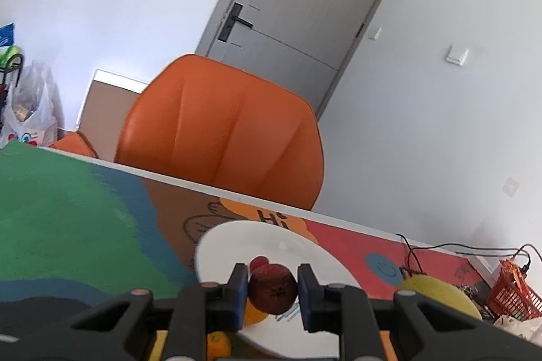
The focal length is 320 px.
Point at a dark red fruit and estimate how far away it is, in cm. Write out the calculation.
Pixel: (272, 290)
Opposite edges: (272, 264), (272, 314)
Apparent size = 314 − 264 = 50 px
True size ≈ 2.2 cm
Distance = focal length × true size ÷ apparent size = 320 × 2.2 ÷ 50 = 14.1 cm
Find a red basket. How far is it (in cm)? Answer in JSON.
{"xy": [511, 298], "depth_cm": 54.4}
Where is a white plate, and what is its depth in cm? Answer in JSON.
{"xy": [231, 243], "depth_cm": 35.5}
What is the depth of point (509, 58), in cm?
87.1
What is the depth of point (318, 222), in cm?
57.5
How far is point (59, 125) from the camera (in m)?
1.570
